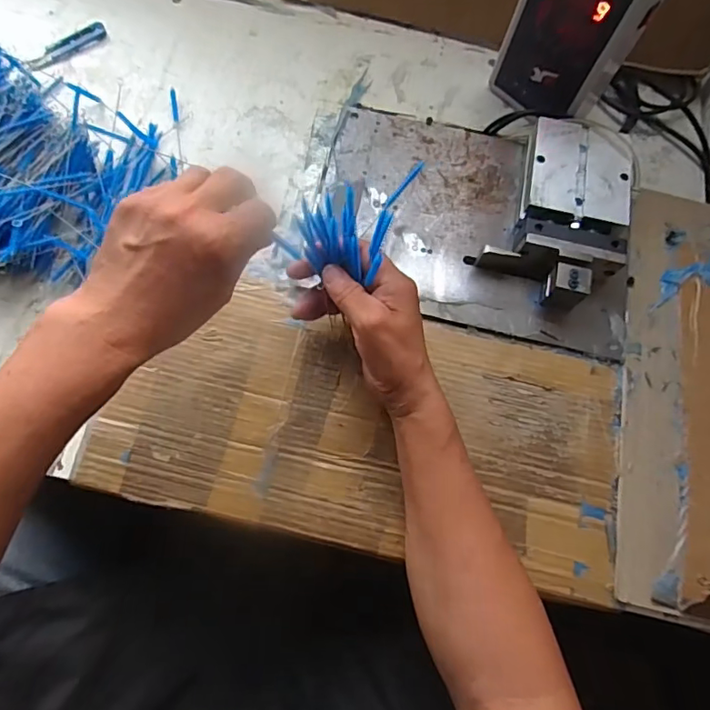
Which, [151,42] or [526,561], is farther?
[151,42]

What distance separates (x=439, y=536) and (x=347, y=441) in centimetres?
11.2

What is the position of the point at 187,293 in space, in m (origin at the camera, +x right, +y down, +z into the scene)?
(-0.099, -0.037, 0.301)

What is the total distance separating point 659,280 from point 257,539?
491 millimetres

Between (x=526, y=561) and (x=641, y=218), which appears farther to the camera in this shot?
(x=641, y=218)

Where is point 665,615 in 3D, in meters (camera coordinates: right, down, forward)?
(0.252, 0.211, 0.441)

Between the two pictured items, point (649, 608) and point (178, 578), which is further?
point (178, 578)

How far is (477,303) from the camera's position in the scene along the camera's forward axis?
1.634 ft

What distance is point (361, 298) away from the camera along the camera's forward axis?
0.398 metres

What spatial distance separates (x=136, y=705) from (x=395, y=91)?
66.6 cm

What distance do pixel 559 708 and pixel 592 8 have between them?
551 mm

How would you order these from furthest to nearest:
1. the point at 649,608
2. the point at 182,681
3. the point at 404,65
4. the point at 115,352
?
1. the point at 404,65
2. the point at 182,681
3. the point at 649,608
4. the point at 115,352

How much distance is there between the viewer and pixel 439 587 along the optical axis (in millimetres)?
387

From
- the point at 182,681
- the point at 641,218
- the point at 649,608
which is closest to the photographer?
the point at 649,608

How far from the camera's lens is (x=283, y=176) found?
0.541 metres

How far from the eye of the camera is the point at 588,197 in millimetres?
499

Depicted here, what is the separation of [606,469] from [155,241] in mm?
414

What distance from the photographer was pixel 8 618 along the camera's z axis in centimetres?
44.1

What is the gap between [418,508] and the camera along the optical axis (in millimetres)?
404

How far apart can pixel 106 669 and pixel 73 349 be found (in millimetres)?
336

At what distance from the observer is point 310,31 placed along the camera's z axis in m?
0.604

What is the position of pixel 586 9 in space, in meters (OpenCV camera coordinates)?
(0.207, -0.310, 0.455)

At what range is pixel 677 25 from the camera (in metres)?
0.578
